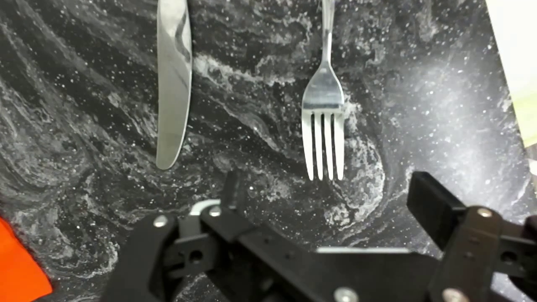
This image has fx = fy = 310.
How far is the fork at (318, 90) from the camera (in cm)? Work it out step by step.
Actual size ≈ 2.3 cm
Edge pixels: (305, 90), (342, 90)
Size in the image = 342 - 305 = 37 px
Distance from the camera = focal length × actual size / size in the image = 310 × 2.3 / 37 = 19.3 cm
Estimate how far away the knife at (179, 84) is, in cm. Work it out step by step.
Actual size ≈ 2.0 cm
Edge pixels: (158, 84), (191, 84)
Size in the image = 191 - 158 = 33 px
Distance from the camera = focal length × actual size / size in the image = 310 × 2.0 / 33 = 18.8 cm
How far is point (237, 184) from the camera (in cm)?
14.0
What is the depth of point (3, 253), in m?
0.221
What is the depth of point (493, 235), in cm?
9.6
